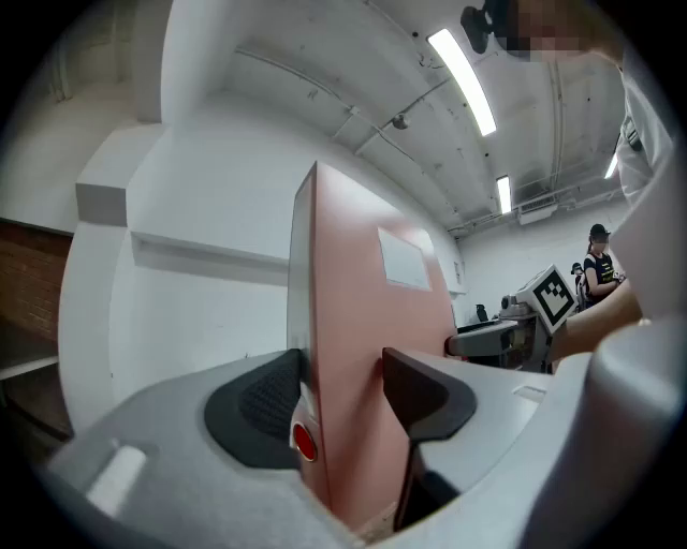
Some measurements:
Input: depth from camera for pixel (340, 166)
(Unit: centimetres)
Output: Approximately 168.4 cm.
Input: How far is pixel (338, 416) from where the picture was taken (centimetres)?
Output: Its depth is about 7.5 cm.
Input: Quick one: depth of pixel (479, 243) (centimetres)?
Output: About 399.4 cm.
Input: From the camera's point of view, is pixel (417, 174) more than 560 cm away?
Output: No
